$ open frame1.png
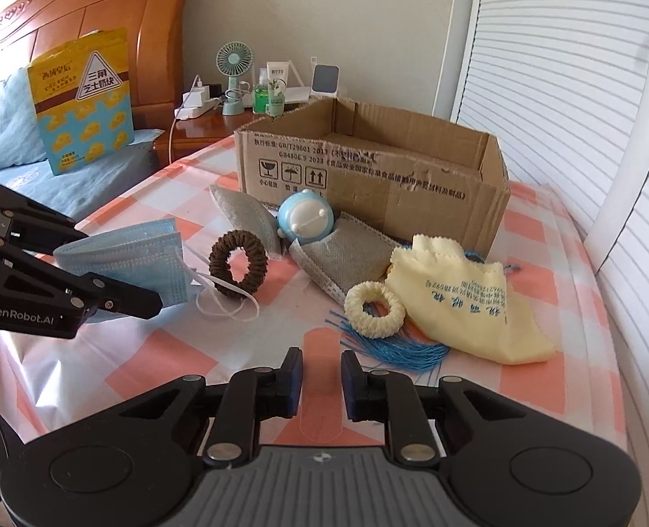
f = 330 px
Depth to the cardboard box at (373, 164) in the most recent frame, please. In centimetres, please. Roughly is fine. roughly 25 centimetres
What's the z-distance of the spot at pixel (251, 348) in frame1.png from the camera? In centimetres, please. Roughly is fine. roughly 19 centimetres
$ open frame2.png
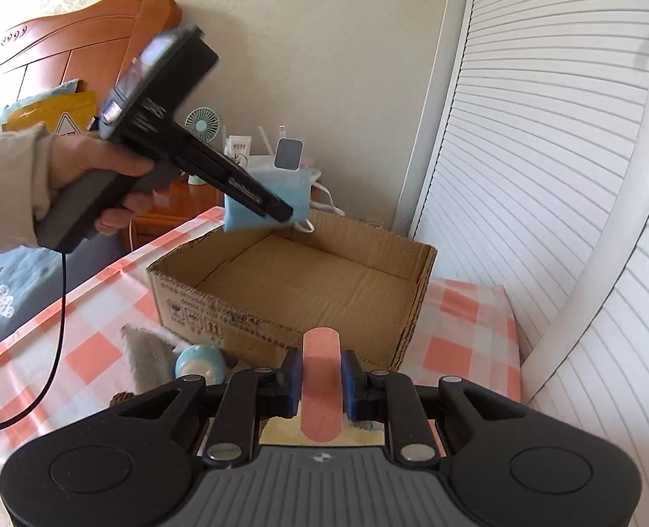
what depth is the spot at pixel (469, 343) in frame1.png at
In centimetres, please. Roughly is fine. roughly 19 centimetres
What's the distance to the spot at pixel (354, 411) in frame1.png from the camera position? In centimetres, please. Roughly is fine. roughly 9 centimetres
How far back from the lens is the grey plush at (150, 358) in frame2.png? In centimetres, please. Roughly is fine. roughly 25 centimetres
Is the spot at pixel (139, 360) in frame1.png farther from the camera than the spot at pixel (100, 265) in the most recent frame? no
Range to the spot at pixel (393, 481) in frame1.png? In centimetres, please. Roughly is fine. roughly 5 centimetres
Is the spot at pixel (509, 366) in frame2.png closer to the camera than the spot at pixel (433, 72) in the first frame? yes
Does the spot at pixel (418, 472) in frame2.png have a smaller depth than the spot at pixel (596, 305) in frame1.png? yes
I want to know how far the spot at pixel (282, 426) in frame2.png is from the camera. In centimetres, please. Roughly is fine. roughly 23 centimetres
